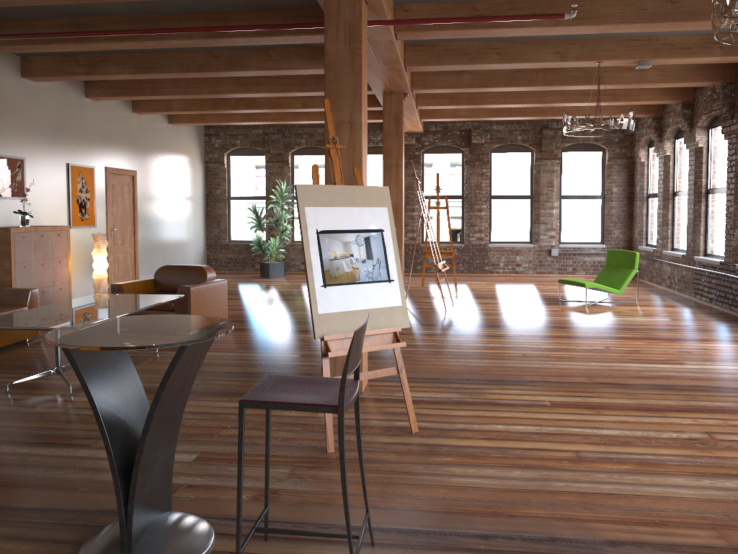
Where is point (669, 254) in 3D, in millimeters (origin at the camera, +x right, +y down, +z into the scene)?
(5245, 119, 11156)

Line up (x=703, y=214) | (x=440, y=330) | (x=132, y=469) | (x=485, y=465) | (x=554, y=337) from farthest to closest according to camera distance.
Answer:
(x=703, y=214), (x=440, y=330), (x=554, y=337), (x=485, y=465), (x=132, y=469)

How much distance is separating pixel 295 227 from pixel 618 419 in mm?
10868

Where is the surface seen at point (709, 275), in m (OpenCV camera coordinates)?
(5.04, 0.41, 9.45)

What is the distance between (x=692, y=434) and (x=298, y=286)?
338 inches

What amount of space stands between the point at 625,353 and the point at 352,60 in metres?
3.89

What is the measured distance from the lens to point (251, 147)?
1432cm

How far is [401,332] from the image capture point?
7355mm

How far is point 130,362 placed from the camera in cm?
281

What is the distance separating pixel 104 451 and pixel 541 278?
11.0 metres

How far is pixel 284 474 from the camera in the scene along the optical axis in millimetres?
3401

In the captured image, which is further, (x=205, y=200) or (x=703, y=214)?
(x=205, y=200)

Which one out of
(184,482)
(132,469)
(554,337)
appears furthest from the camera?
(554,337)

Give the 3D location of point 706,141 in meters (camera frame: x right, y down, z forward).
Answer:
(5.24, -1.65, 9.91)

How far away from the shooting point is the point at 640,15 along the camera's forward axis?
5892mm

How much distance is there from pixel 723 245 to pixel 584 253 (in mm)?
4276

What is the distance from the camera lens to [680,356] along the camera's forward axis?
242 inches

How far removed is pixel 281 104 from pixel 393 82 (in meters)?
3.05

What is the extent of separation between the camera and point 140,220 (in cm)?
1146

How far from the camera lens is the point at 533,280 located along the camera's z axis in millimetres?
12965

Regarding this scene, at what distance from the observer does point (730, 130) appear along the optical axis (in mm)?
8702

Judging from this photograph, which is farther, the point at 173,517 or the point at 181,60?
the point at 181,60
